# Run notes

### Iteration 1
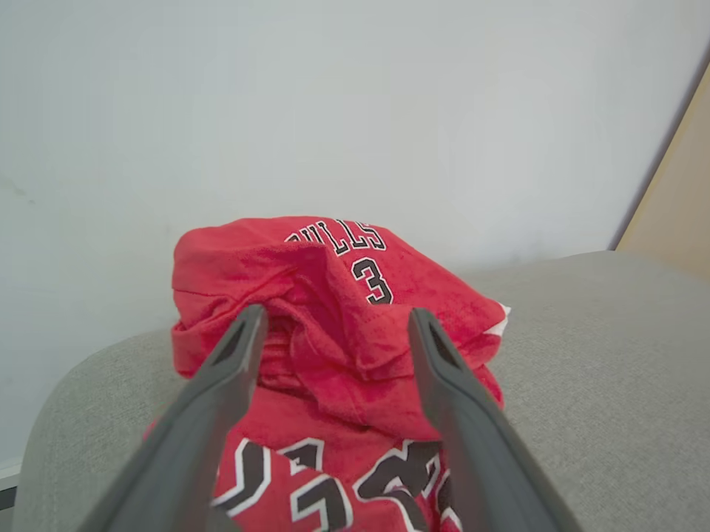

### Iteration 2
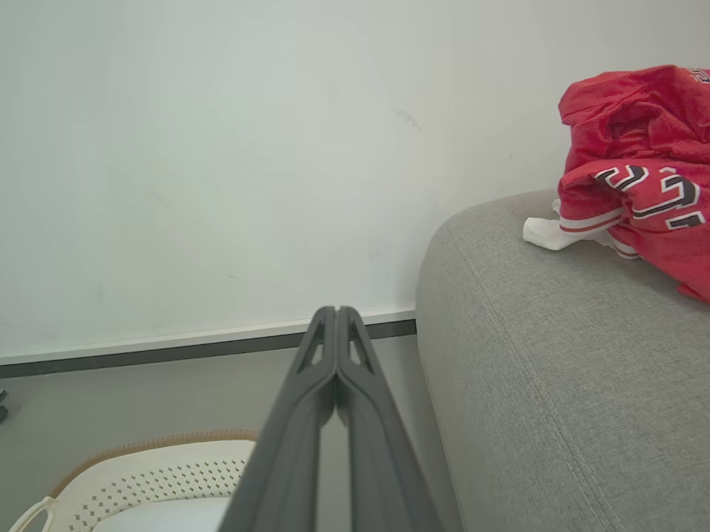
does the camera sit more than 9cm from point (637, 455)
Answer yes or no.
yes
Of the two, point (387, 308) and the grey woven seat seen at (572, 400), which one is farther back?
point (387, 308)
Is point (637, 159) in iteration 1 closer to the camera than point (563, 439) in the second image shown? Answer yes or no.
no
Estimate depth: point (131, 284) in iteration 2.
69.6cm
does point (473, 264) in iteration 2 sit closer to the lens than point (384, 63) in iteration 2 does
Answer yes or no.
yes
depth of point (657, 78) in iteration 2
26.5cm
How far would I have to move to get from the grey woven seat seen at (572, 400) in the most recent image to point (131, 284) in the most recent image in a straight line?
75.4cm
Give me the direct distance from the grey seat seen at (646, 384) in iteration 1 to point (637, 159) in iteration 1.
78.3cm
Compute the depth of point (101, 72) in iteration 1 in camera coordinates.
31.7cm
